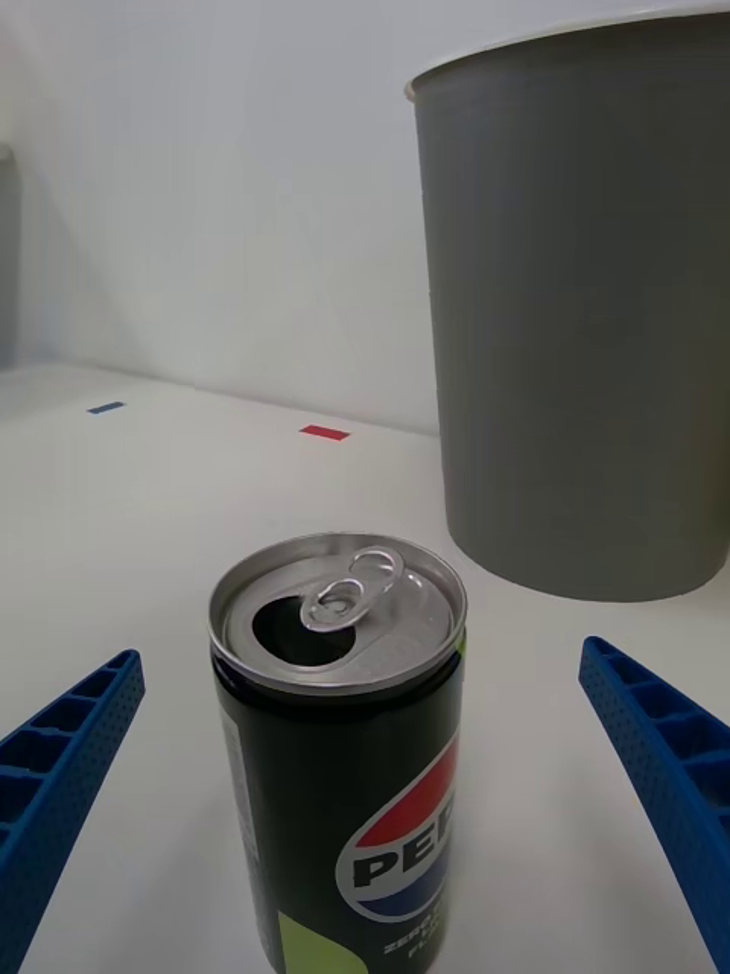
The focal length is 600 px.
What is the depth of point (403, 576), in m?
0.13
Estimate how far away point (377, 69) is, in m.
0.43
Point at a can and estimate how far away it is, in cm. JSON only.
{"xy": [342, 744], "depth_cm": 10.2}
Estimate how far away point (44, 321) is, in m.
0.81
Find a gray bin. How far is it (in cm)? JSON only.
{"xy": [593, 335], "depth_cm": 23.3}
